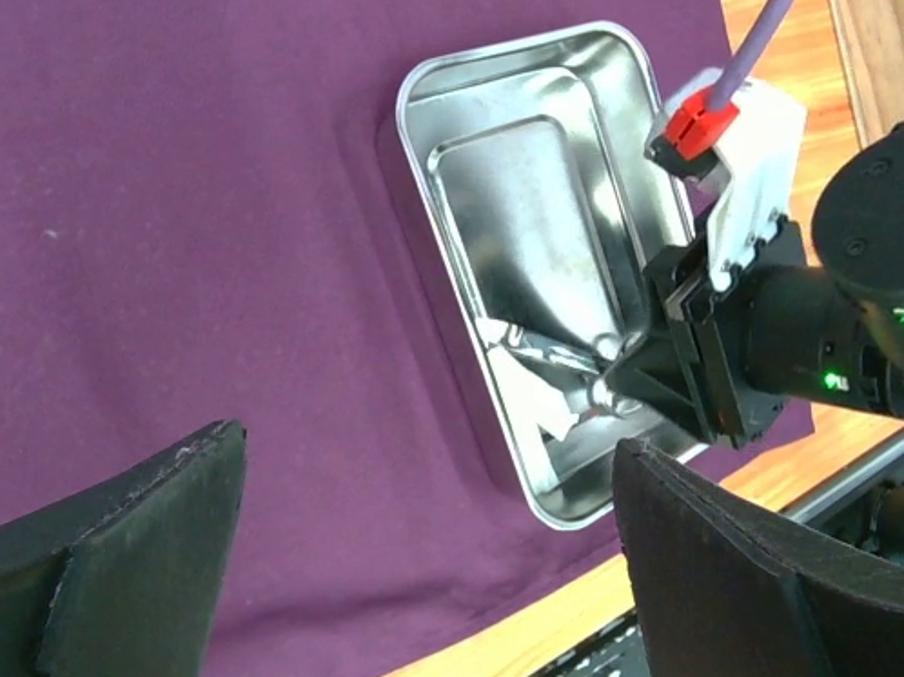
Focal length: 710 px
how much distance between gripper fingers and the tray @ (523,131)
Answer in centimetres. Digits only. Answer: 29
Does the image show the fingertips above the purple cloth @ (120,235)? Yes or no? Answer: No.
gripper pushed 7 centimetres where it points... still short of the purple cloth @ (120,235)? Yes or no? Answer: Yes.
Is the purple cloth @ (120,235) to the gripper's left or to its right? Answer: left
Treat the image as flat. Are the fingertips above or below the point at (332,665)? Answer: Above.
